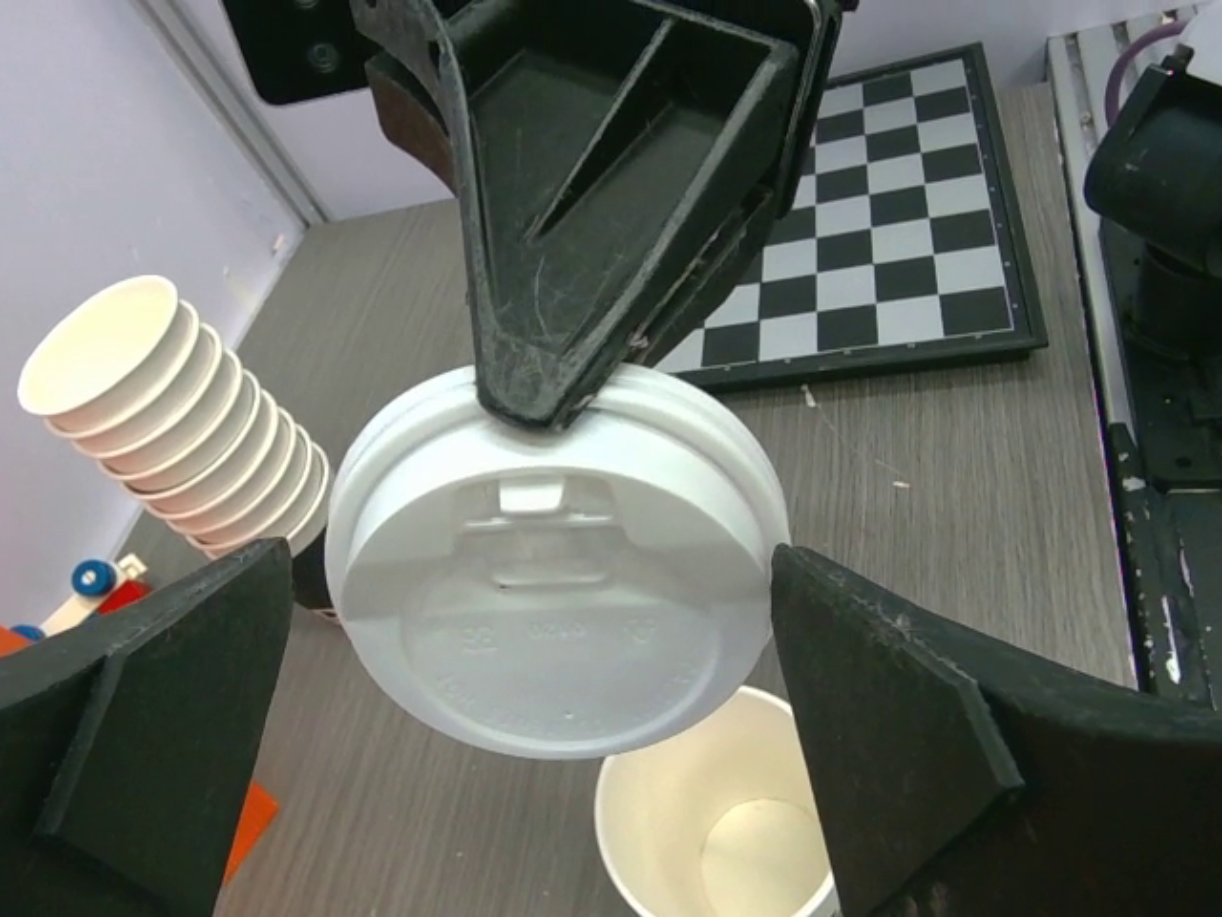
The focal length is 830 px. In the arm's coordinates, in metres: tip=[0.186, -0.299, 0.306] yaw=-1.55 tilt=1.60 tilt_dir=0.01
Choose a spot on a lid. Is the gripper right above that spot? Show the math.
Lid: pixel (547, 558)
Going straight down, the gripper lands at: (530, 562)
Error right in the image: about 0.006 m
Error up in the image: about -0.005 m
Image right, in the arm's axes = (cos(yaw), sin(yaw)) = (cos(-1.55), sin(-1.55)) = (0.021, -1.000)
Image up, in the arm's axes = (-sin(yaw), cos(yaw)) = (1.000, 0.021)
Move = error right * image right + error up * image up = 0.006 * (0.021, -1.000) + (-0.005) * (1.000, 0.021) = (-0.005, -0.006) m
Target = tip + move = (0.186, -0.299) + (-0.005, -0.006) = (0.181, -0.305) m
Length of the move = sqrt((-0.005)^2 + (-0.006)^2) = 0.008 m
Lined up (within 0.02 m)? 0.008 < 0.02, so yes
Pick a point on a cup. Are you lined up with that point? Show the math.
Cup: pixel (709, 839)
Going straight down, the gripper lands at: (530, 562)
Error right in the image: about -0.037 m, after correcting for the viewing angle (in raw pixels, the point is right of the landing spot)
Error up in the image: about 0.037 m, after correcting for the viewing angle (in raw pixels, the point is below the landing spot)
Image right, in the arm's axes = (cos(yaw), sin(yaw)) = (cos(-1.55), sin(-1.55)) = (0.021, -1.000)
Image up, in the arm's axes = (-sin(yaw), cos(yaw)) = (1.000, 0.021)
Move = error right * image right + error up * image up = -0.037 * (0.021, -1.000) + 0.037 * (1.000, 0.021) = (0.036, 0.038) m
Target = tip + move = (0.186, -0.299) + (0.036, 0.038) = (0.222, -0.261) m
Length of the move = sqrt(0.036^2 + 0.038^2) = 0.052 m
Lined up (within 0.02 m)? 0.052 >= 0.02, so no
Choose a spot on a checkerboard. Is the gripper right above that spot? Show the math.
Checkerboard: pixel (884, 287)
Going straight down, the gripper lands at: (530, 562)
Error right in the image: about 0.124 m
Error up in the image: about 0.337 m
Image right, in the arm's axes = (cos(yaw), sin(yaw)) = (cos(-1.55), sin(-1.55)) = (0.021, -1.000)
Image up, in the arm's axes = (-sin(yaw), cos(yaw)) = (1.000, 0.021)
Move = error right * image right + error up * image up = 0.124 * (0.021, -1.000) + 0.337 * (1.000, 0.021) = (0.340, -0.117) m
Target = tip + move = (0.186, -0.299) + (0.340, -0.117) = (0.526, -0.416) m
Length of the move = sqrt(0.340^2 + (-0.117)^2) = 0.360 m
Lined up (within 0.02 m)? 0.360 >= 0.02, so no
